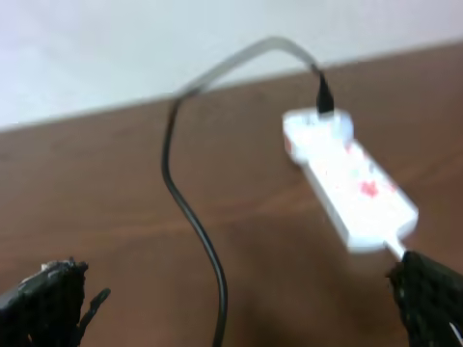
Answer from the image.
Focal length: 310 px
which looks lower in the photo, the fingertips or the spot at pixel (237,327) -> the spot at pixel (237,327)
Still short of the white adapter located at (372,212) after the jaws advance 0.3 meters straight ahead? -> nope
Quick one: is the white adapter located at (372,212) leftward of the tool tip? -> nope
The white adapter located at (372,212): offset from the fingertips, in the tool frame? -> right 0.117 meters / down 0.068 meters / forward 0.153 meters
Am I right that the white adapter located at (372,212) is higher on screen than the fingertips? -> yep
